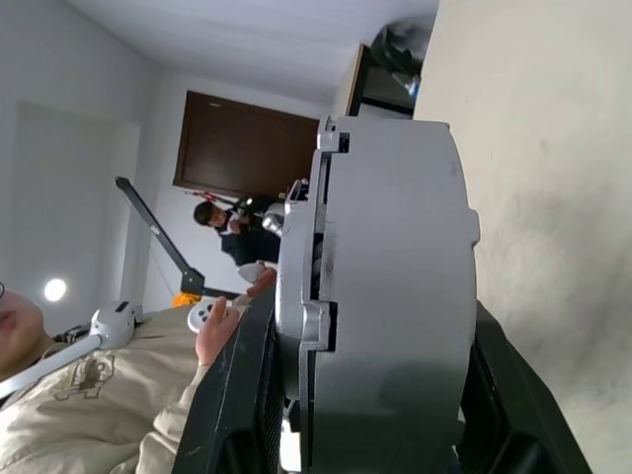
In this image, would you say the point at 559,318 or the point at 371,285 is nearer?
the point at 371,285

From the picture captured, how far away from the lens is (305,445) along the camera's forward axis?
68 millimetres

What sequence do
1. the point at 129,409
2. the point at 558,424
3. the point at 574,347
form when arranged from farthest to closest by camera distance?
1. the point at 129,409
2. the point at 574,347
3. the point at 558,424

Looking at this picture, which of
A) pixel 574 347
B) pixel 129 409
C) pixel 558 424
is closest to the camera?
pixel 558 424

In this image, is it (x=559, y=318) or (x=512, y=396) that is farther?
(x=559, y=318)

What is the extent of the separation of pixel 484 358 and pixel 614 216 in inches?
7.00

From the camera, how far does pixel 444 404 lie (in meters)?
0.064

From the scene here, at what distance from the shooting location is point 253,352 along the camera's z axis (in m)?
0.068

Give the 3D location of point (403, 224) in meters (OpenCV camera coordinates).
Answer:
(0.016, -0.002, 0.070)

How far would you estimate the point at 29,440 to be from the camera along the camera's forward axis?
54.3 centimetres

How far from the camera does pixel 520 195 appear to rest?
0.275m

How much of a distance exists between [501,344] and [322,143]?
5.3 centimetres

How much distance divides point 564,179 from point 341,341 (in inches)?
9.17

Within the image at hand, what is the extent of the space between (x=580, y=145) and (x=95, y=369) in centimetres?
75.8

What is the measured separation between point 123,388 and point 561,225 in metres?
0.680

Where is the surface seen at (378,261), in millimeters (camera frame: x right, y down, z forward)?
(11, 4, 67)

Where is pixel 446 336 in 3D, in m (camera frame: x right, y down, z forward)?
(0.022, 0.016, 0.064)

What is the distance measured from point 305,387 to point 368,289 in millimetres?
20

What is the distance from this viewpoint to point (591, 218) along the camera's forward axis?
20.9 cm

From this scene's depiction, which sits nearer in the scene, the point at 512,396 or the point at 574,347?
the point at 512,396

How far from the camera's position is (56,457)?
1.691 ft

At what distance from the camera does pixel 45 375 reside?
2.227 ft

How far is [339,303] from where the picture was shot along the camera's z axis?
0.064 m
